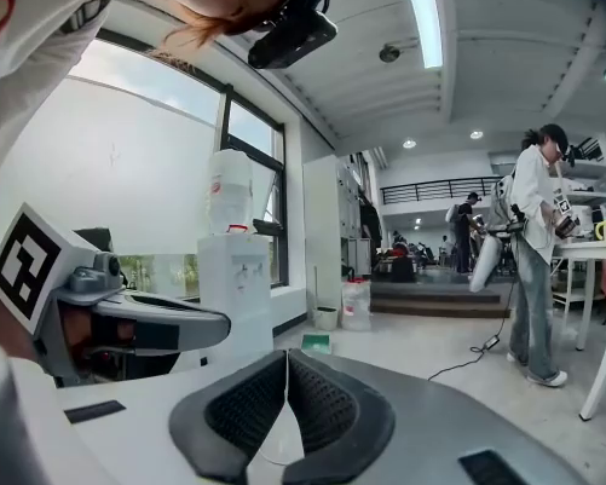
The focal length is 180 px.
Of the spot at (149,260) and the spot at (356,121), the more distant from the viewpoint is the spot at (356,121).
Looking at the spot at (253,93) and the spot at (215,169), the camera sits closer to the spot at (215,169).
From the look of it, the spot at (363,109) is two hundred forty-eight centimetres from the camera.
The spot at (398,134) has a depth from the camera of two hundred sixty-seven centimetres.
Taking depth into account, the spot at (215,169) and the spot at (263,286) are seventy centimetres apart.
Straight-line distance, the spot at (356,121) to the spot at (253,93): one hundred seventy-nine centimetres.
